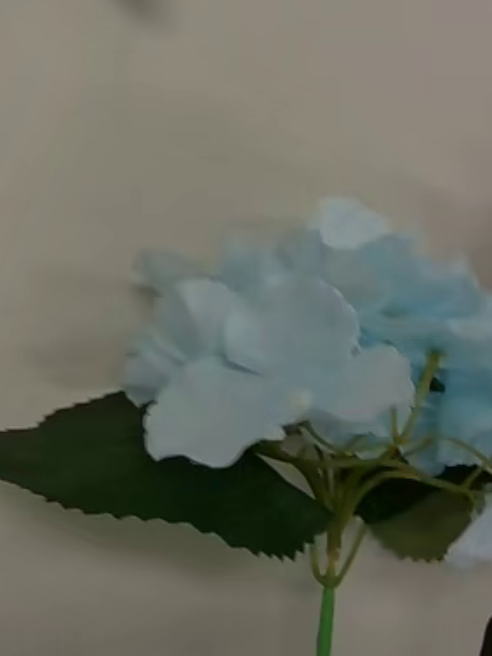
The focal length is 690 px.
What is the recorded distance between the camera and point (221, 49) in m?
0.244

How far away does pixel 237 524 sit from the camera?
0.190 meters

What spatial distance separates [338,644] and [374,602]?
0.021 metres

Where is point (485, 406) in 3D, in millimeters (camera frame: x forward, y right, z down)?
(216, 72, 23)

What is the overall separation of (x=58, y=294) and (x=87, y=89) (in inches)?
2.82

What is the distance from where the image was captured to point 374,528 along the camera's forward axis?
266 mm

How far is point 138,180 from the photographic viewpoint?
23.4 cm

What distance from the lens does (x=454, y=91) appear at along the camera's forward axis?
0.279 metres

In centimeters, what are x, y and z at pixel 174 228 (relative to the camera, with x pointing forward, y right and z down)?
(23.9, -2.5, -3.5)

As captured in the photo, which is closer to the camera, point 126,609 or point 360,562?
point 126,609

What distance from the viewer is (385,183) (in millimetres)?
269

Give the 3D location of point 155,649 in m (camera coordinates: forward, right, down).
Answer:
(0.239, -0.032, 0.112)

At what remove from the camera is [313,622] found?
26.0cm

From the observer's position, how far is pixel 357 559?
266 mm

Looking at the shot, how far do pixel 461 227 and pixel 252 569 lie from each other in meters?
0.156

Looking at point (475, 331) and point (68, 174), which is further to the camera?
point (68, 174)

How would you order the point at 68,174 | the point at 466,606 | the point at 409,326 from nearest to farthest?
the point at 409,326 → the point at 68,174 → the point at 466,606

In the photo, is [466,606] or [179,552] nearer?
[179,552]

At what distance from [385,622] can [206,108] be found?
0.204 m

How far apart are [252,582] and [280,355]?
115mm

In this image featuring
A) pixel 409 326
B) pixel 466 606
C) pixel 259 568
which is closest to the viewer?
pixel 409 326

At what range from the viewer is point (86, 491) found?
0.201 meters

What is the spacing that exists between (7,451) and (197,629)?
9.4 cm
